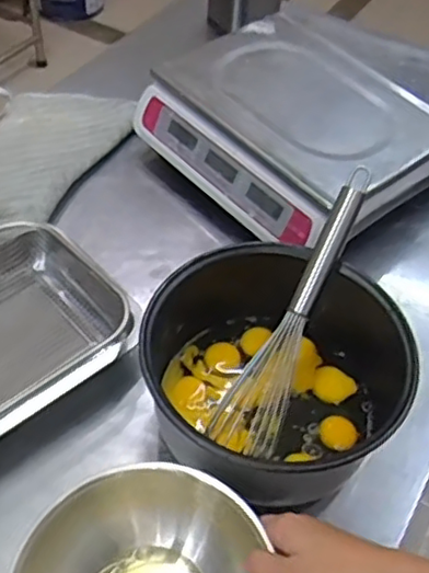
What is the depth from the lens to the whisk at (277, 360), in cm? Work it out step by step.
Edge pixels: (357, 170), (255, 457)
Physical span across the line of sight ≈ 29.4 cm
Span in the image = √((357 - 255)² + (457 - 170)²) = 305 px
Focal length ≈ 690 px
Distance = focal length · physical span / span in the image = 690 · 29.4 / 305 = 66.5 cm
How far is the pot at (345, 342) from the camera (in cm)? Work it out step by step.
Edge pixels: (142, 377), (420, 377)
Physical span across the line of sight ≈ 25.9 cm
Span in the image = 420 - 142 = 278 px
Distance = focal length · physical span / span in the image = 690 · 25.9 / 278 = 64.3 cm
